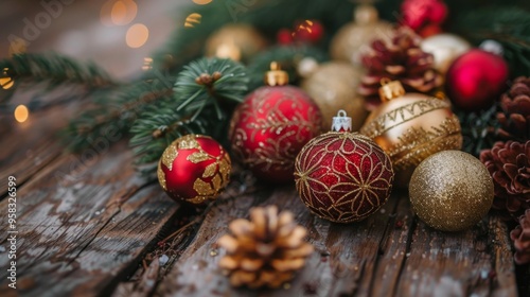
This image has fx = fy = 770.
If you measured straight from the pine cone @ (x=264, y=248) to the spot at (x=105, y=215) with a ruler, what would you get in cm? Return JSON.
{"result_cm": 15}
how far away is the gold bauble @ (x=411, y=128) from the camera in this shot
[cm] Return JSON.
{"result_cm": 54}
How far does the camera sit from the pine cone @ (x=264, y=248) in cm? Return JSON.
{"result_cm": 44}
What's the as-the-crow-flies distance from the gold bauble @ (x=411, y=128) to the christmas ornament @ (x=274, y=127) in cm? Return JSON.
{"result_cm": 10}
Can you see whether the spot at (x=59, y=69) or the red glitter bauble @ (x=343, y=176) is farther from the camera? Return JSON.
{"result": "spot at (x=59, y=69)"}
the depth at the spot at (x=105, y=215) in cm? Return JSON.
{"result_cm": 55}
